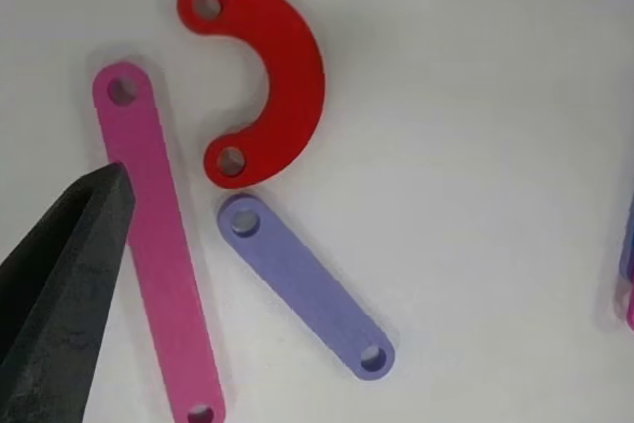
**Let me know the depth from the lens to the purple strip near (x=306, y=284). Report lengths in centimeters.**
24.7 centimeters

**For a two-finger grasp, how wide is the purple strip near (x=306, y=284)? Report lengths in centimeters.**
1.9 centimeters

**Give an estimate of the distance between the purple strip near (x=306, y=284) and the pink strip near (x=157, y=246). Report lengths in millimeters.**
53 millimeters

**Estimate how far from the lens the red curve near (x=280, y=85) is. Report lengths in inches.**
9.1 inches

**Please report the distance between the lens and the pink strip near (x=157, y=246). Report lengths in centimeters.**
22.8 centimeters

